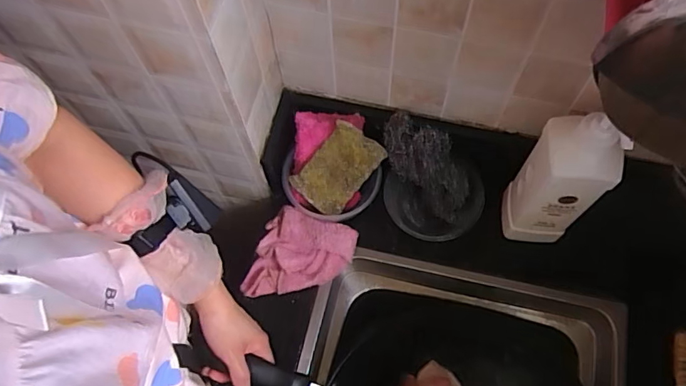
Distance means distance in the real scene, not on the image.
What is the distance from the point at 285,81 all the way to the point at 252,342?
1.132ft

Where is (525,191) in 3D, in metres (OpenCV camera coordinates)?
(0.233, -0.002, 0.602)

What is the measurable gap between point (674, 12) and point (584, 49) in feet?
0.958

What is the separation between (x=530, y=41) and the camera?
1.655 ft

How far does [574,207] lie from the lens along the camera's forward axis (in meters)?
0.567

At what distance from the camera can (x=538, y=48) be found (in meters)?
0.510

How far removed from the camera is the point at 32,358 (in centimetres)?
28.3

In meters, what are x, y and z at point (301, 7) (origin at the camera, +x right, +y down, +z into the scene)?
(-0.044, -0.203, 0.542)

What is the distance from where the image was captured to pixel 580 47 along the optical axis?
492 mm

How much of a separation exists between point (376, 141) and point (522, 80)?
0.206 m

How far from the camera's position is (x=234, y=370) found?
56.8 cm

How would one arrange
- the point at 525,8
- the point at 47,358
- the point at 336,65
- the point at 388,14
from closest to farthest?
the point at 47,358 → the point at 525,8 → the point at 388,14 → the point at 336,65

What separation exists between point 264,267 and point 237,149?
0.548 feet

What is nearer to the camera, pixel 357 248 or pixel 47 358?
pixel 47 358

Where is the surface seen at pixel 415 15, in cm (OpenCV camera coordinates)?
(7.7, -18.7, 51.3)

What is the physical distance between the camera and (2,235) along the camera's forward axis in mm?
300

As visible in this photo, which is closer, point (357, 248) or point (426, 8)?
point (426, 8)

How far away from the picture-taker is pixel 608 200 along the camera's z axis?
65.9 centimetres

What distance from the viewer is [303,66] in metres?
0.634

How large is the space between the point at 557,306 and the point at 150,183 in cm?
54.5

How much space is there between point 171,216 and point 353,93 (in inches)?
11.33

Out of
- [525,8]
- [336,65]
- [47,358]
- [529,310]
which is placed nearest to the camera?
[47,358]

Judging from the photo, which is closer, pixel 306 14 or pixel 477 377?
pixel 306 14
